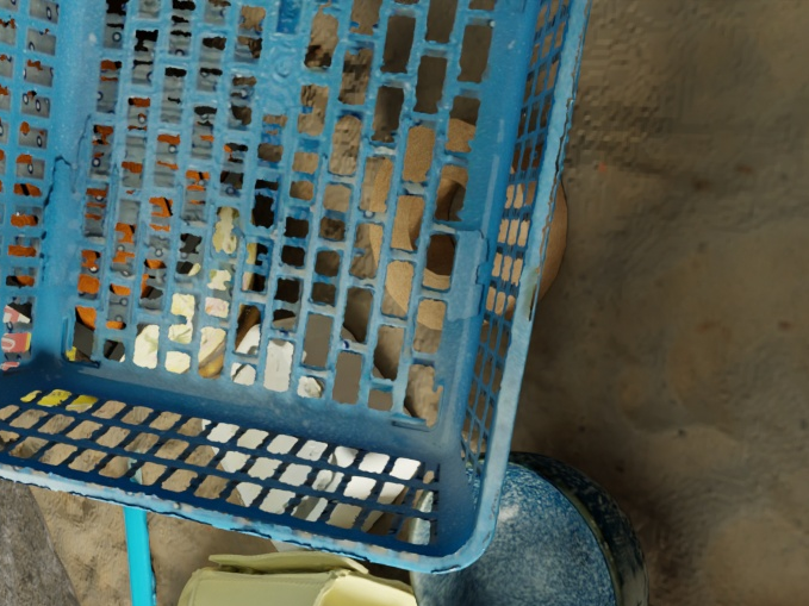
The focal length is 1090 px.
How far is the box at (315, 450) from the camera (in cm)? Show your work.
Edge pixels: (238, 344), (401, 495)
True span ≈ 11.7 cm
Apparent span = sqrt((401 - 238)^2 + (495 - 344)^2) = 222 px
Distance from the camera = focal length * true span / apparent span = 1090 * 11.7 / 222 = 57.4 cm
